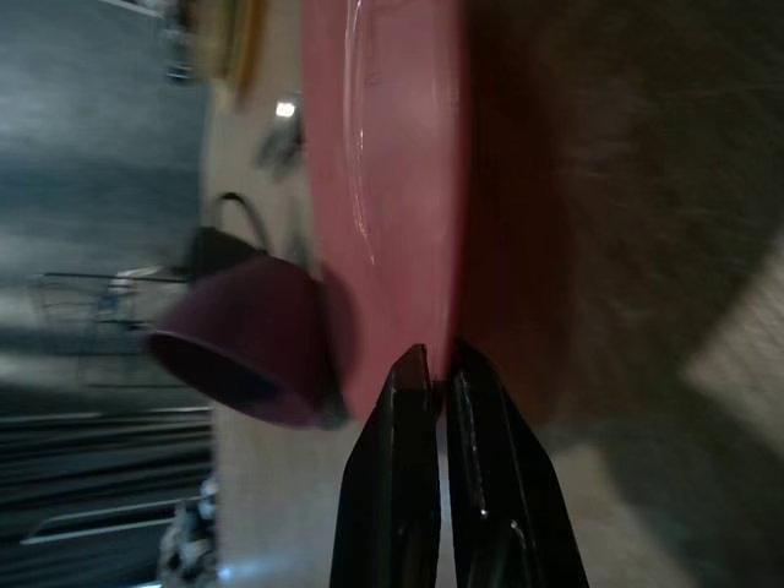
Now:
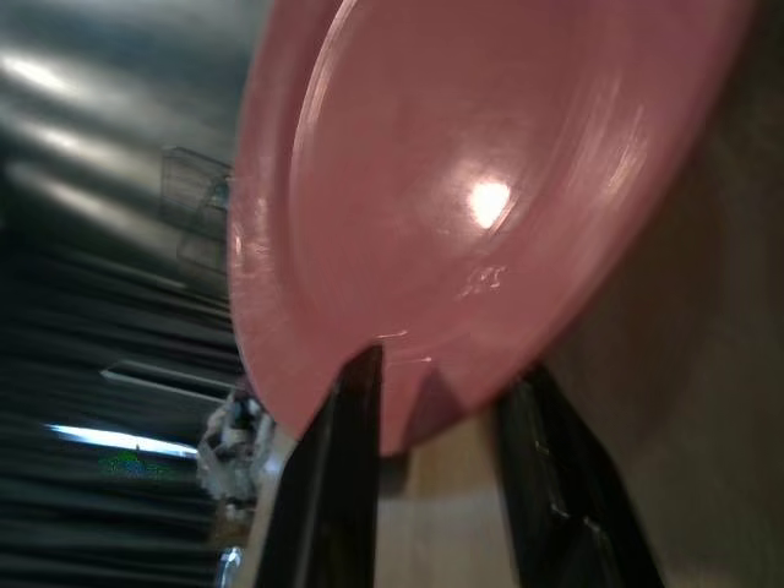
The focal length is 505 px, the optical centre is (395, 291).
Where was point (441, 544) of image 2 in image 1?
hidden
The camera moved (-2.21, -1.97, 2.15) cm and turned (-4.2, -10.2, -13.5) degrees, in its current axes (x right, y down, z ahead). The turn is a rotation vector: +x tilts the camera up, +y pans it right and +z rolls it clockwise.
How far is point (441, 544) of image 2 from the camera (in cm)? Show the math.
In image 1: hidden, so can't triangulate
Estimated depth ≈ 18.4 cm
